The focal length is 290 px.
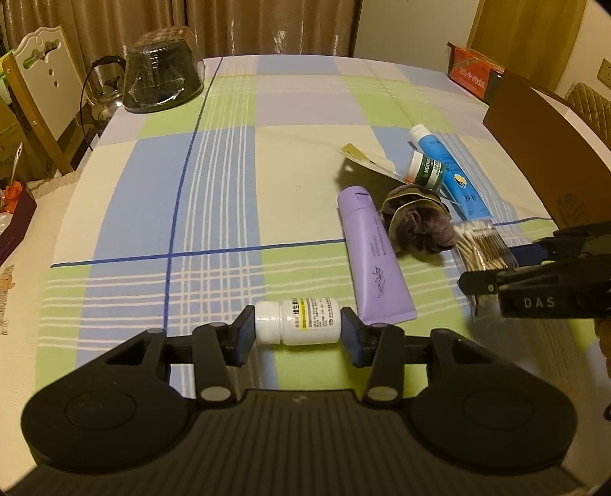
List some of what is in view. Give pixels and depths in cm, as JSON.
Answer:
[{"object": "desk", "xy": [214, 183], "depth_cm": 24.8}, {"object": "purple tube", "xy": [372, 254], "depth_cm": 19.4}, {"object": "white pill bottle", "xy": [298, 321], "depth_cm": 14.0}]

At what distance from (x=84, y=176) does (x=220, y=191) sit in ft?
0.562

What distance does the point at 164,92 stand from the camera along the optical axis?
1.005ft

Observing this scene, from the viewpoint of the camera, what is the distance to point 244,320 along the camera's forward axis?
0.122m

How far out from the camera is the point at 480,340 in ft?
0.576

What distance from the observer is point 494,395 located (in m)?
0.050

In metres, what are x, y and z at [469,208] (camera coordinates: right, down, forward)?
(0.167, -0.035, 0.244)

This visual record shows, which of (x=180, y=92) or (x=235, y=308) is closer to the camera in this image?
(x=235, y=308)

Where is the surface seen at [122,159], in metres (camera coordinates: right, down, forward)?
(-0.197, -0.093, 0.262)

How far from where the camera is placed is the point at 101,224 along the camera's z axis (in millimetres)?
211

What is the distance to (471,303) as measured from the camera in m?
0.193

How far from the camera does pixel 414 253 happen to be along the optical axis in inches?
8.63

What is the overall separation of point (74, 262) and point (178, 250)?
0.101 m

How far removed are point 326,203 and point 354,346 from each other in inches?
6.10

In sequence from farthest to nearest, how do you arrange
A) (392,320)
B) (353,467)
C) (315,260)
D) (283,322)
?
(315,260)
(392,320)
(283,322)
(353,467)

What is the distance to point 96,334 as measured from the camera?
0.515ft

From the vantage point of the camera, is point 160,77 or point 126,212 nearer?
point 126,212

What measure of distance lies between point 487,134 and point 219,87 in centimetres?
42.6
